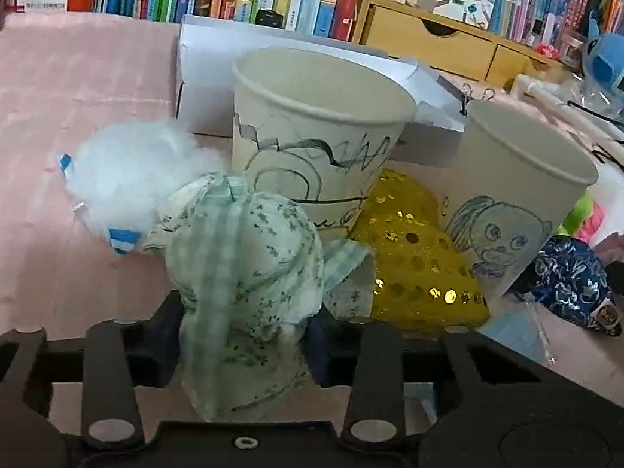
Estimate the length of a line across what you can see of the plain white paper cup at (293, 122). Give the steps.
Actual size ≈ 6.3 cm
Edges: (234, 89), (379, 170)
Size in pixels = √((379 − 234)² + (170 − 89)²) = 166 px
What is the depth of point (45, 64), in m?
0.362
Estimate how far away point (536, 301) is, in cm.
21.1
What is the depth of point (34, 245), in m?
0.188
